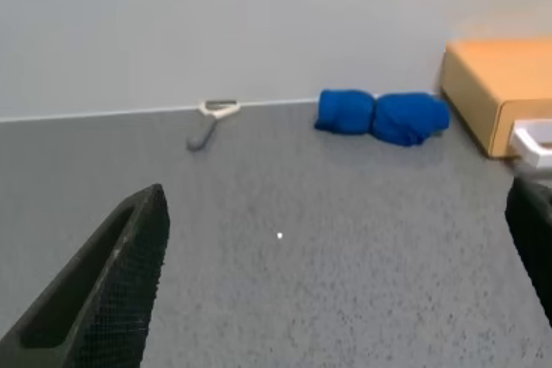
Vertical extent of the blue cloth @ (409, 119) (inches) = 1.8
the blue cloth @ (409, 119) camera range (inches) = 23.0
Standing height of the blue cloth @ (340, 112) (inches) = 2.0
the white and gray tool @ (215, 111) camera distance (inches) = 27.1
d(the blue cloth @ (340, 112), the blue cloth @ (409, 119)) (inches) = 3.6
